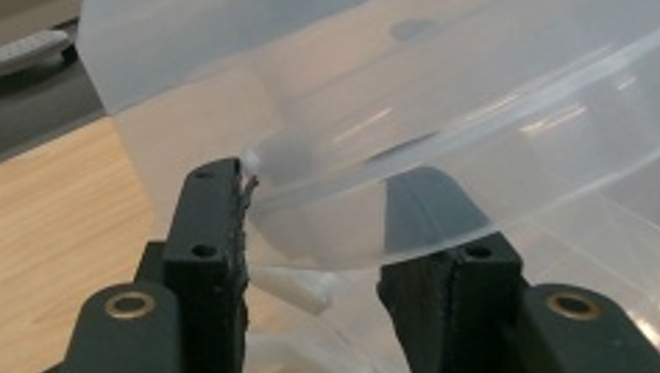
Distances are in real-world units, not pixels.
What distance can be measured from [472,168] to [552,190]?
0.036 feet

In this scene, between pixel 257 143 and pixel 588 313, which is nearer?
pixel 588 313

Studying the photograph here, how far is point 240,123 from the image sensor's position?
0.151m

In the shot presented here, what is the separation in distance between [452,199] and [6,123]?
176.7 cm

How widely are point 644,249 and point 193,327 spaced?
1.065ft

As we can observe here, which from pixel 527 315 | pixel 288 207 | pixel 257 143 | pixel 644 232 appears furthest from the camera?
pixel 644 232

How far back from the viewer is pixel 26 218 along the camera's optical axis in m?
0.401

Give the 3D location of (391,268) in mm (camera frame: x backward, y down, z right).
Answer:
(-117, 15, 11)

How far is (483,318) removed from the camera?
8.5cm

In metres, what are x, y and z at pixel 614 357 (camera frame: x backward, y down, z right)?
(-0.069, 0.018, 0.030)

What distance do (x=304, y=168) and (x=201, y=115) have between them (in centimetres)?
5.9

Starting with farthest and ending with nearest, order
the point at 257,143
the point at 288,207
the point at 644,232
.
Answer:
the point at 644,232, the point at 257,143, the point at 288,207

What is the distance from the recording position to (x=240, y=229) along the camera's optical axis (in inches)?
3.91

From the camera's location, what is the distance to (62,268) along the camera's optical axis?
14.35 inches

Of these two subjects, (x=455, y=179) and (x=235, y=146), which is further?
(x=235, y=146)

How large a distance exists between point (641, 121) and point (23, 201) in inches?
16.62

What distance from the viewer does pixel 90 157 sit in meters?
0.451

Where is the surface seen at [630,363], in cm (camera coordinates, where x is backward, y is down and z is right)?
(-6.8, 1.8, 3.1)

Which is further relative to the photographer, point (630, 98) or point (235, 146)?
point (235, 146)

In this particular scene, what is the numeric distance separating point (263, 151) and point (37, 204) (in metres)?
0.339

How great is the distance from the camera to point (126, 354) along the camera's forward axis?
0.062 m

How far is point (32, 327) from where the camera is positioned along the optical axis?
0.331m

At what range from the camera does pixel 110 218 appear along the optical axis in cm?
39.6
